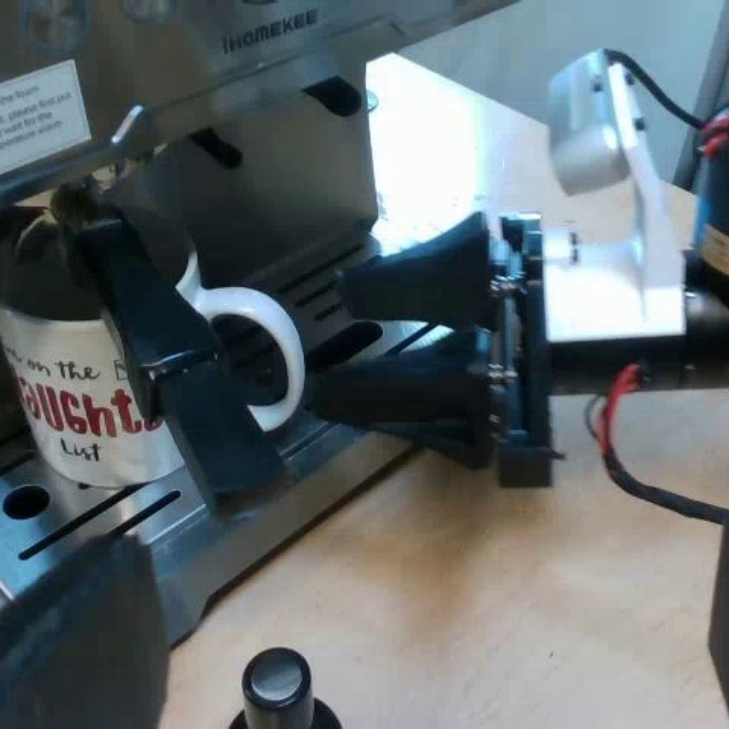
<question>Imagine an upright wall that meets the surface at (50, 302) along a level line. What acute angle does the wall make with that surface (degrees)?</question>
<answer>85°.</answer>
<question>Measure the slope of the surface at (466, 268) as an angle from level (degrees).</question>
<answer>68°.</answer>
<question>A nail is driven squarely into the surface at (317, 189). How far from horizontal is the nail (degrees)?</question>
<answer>1°.</answer>
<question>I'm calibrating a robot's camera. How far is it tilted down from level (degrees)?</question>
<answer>43°.</answer>
